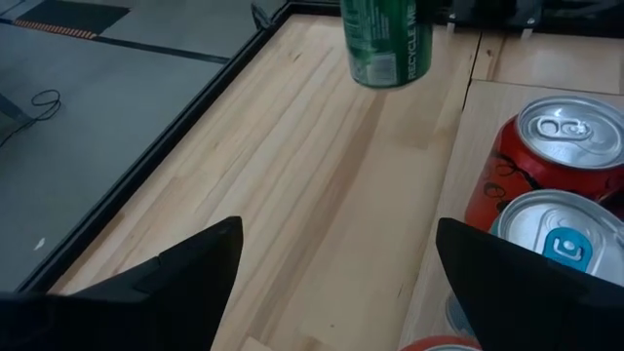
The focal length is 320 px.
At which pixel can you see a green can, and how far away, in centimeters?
[387,42], 23.4 centimeters

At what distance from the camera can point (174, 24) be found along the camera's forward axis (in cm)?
253.4

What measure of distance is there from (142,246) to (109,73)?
245.1 cm

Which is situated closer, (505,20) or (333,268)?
(333,268)

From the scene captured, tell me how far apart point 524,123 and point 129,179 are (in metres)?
0.451

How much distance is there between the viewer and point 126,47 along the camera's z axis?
8.103 feet

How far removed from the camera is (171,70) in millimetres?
2144

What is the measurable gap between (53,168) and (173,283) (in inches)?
89.64

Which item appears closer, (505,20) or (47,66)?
(505,20)

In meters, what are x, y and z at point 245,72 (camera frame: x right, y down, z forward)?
(-0.121, -0.185, 0.551)

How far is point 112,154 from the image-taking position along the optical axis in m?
1.767

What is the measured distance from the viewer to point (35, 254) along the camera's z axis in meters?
1.454

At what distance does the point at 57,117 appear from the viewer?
208.9cm

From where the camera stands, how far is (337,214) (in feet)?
1.170

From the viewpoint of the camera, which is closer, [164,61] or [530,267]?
[530,267]

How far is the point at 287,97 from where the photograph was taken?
491 mm

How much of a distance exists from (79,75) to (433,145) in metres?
2.842

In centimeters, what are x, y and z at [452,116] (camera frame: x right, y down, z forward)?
(18.0, -8.0, 40.7)
